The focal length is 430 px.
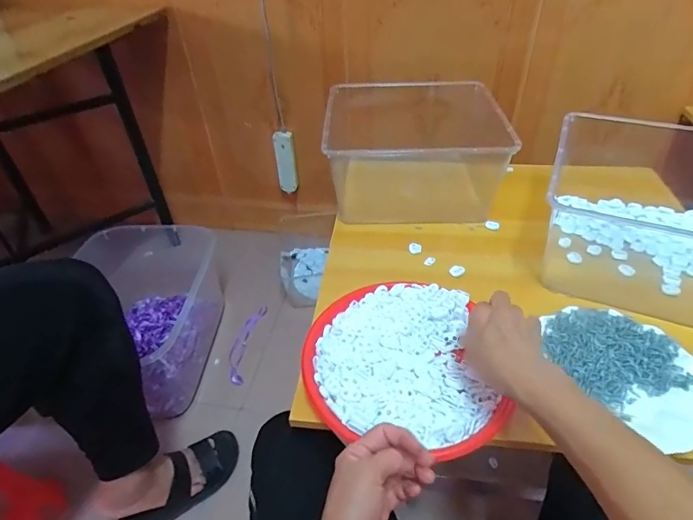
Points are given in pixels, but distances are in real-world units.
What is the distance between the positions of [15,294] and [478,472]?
84.6 cm

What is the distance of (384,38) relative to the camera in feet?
3.31

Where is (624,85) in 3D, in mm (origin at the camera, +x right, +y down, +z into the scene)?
(633, -397, 989)

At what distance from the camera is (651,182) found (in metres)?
0.76

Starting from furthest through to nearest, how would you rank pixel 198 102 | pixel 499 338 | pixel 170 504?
pixel 198 102, pixel 170 504, pixel 499 338

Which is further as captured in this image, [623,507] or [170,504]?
[170,504]

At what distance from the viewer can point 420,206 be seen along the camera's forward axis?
75.4 centimetres

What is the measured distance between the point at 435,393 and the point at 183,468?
1.975 feet

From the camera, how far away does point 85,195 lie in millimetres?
1138

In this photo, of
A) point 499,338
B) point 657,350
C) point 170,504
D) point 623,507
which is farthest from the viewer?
point 170,504

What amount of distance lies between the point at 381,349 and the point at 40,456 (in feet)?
3.06

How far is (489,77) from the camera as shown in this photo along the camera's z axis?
40.65 inches

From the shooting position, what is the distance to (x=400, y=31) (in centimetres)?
100.0

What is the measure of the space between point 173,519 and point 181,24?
1.05 meters

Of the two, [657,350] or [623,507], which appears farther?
[657,350]

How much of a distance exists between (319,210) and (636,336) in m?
1.03

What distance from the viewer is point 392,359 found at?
49.4cm

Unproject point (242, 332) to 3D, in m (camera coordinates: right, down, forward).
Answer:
(-0.279, 0.195, 1.170)

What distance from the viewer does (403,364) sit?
0.49 meters

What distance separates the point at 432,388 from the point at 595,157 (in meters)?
0.91

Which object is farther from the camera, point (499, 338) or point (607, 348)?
point (607, 348)

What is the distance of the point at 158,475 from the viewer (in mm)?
806

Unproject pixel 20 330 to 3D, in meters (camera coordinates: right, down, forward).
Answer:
(-0.366, 0.079, 0.488)
